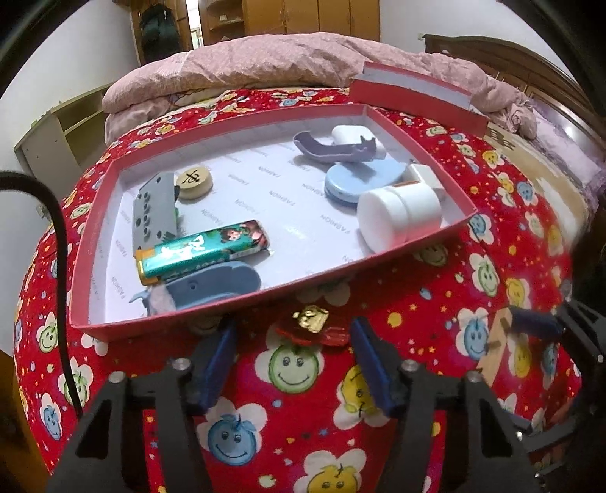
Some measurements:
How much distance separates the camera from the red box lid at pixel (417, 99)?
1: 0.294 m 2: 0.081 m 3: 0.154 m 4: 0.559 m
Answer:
1: 0.294 m
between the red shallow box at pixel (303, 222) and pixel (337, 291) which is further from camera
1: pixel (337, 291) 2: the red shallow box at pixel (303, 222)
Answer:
2: the red shallow box at pixel (303, 222)
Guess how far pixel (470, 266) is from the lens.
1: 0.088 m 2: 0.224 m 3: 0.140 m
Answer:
3: 0.140 m
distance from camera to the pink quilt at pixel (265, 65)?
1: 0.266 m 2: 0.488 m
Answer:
2: 0.488 m
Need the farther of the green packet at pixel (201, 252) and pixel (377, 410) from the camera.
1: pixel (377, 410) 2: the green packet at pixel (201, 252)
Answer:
2: the green packet at pixel (201, 252)
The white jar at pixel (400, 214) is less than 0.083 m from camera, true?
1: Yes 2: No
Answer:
2: No
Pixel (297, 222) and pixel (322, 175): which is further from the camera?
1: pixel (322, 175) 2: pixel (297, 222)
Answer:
1: pixel (322, 175)
